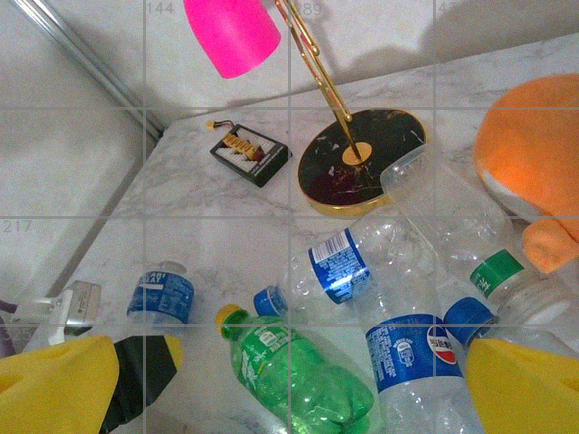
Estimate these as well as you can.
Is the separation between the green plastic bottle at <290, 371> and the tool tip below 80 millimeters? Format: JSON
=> {"estimate": false}
